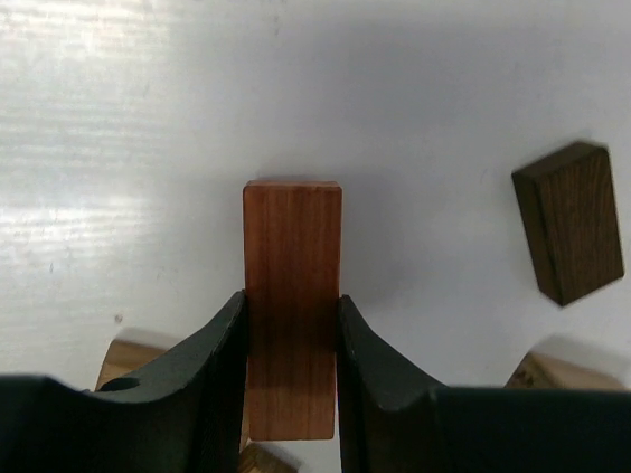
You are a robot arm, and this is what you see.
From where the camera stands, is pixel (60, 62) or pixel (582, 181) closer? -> pixel (60, 62)
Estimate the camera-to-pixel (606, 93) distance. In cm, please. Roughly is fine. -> 16
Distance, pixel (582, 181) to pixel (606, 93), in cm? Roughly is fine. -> 4
